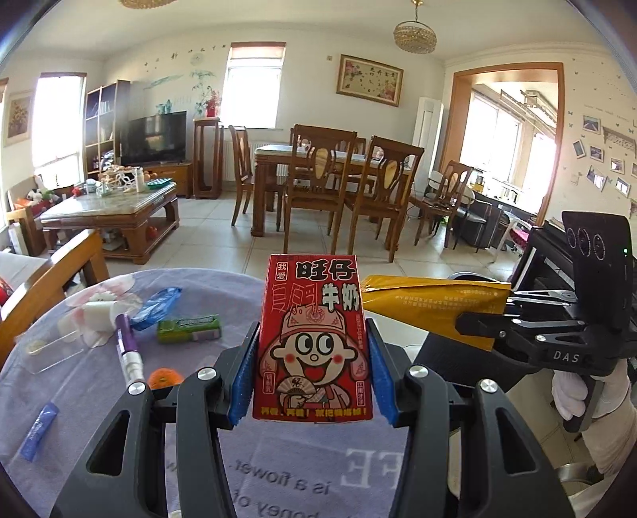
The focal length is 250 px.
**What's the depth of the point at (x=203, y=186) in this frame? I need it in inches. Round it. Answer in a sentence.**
The estimated depth of the point at (x=203, y=186) from the camera is 120 in.

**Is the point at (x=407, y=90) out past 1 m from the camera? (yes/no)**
yes

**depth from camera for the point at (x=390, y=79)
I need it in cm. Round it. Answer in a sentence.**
The camera is separated from the point at (x=390, y=79) by 269 cm.

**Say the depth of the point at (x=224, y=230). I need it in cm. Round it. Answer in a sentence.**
The point at (x=224, y=230) appears at a camera distance of 220 cm.

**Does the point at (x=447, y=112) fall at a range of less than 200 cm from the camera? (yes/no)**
no

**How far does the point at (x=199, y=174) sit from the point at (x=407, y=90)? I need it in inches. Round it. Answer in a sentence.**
The point at (x=199, y=174) lies at a distance from the point at (x=407, y=90) of about 129 in.

